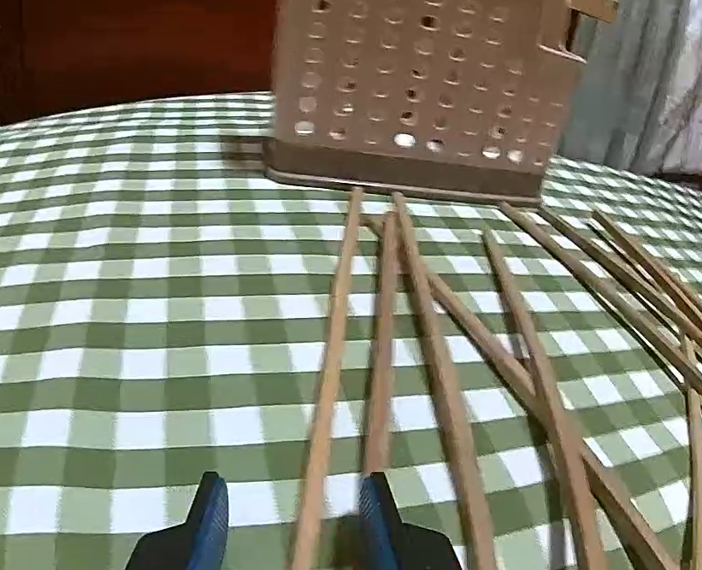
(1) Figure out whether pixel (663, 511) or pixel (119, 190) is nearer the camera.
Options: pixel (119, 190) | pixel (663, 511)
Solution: pixel (663, 511)
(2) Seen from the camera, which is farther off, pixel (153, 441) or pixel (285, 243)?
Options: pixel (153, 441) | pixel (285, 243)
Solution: pixel (285, 243)
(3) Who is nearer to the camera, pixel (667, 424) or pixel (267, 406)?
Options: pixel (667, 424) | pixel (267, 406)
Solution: pixel (267, 406)
